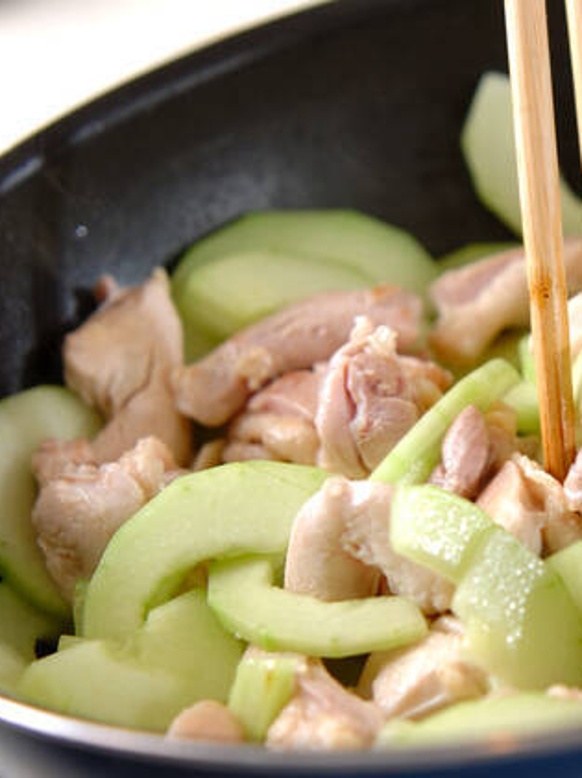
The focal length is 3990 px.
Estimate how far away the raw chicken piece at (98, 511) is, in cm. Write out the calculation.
Edge pixels: (162, 442), (49, 575)
Physical size ≈ 3.1 cm
Size in the image = √((162 − 49)² + (575 − 442)²) = 175 px
Distance = focal length × physical size / size in the image = 3990 × 3.1 / 175 = 70.7 cm
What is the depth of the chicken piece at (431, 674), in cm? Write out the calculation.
Edge pixels: (357, 691), (463, 634)
Physical size ≈ 2.0 cm
Size in the image = √((463 − 357)² + (691 − 634)²) = 120 px
Distance = focal length × physical size / size in the image = 3990 × 2.0 / 120 = 66.5 cm
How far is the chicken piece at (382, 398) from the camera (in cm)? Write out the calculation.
Edge pixels: (409, 356), (320, 466)
Physical size ≈ 2.7 cm
Size in the image = √((409 − 320)² + (466 − 356)²) = 141 px
Distance = focal length × physical size / size in the image = 3990 × 2.7 / 141 = 76.4 cm
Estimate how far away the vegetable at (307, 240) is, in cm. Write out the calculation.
Edge pixels: (184, 253), (435, 268)
Physical size ≈ 4.9 cm
Size in the image = √((435 − 184)² + (268 − 253)²) = 251 px
Distance = focal length × physical size / size in the image = 3990 × 4.9 / 251 = 77.9 cm
